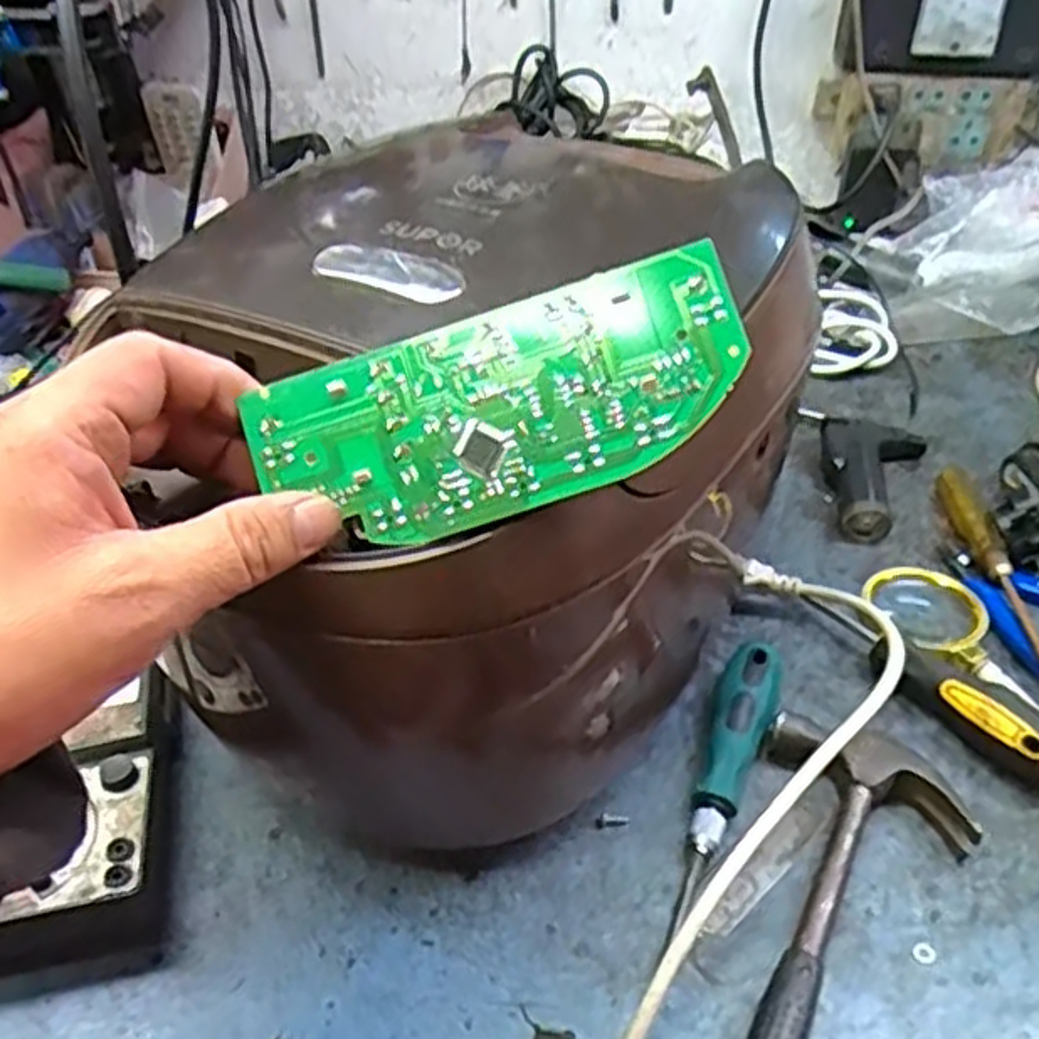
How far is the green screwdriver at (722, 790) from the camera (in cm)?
48.4
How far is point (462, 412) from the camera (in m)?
0.302
